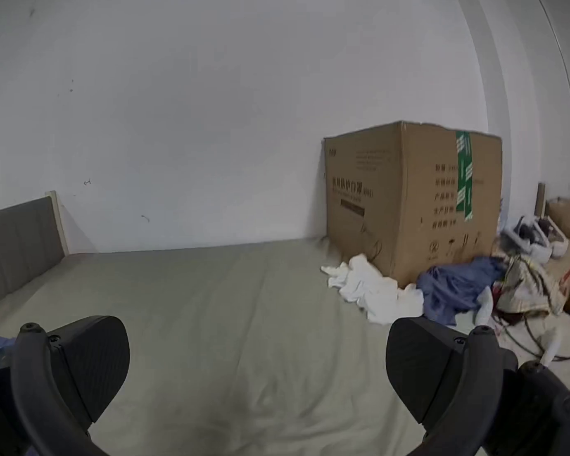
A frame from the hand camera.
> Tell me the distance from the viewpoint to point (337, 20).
Looks like 0.922 meters.
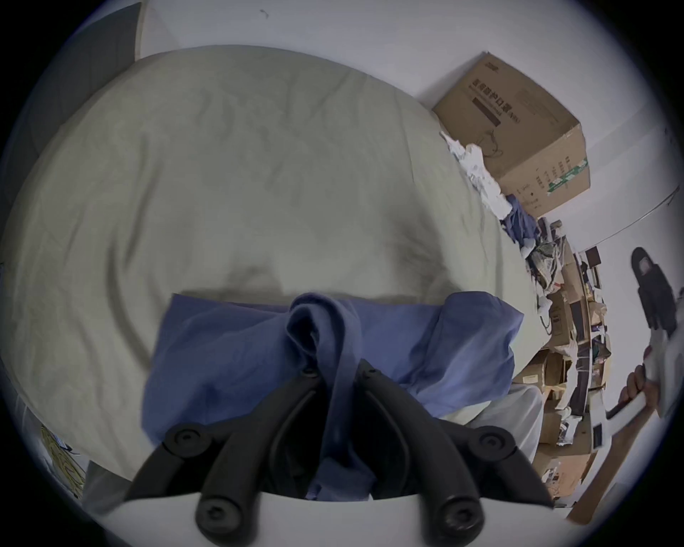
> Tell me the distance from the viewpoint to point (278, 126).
Looks like 0.252 meters.
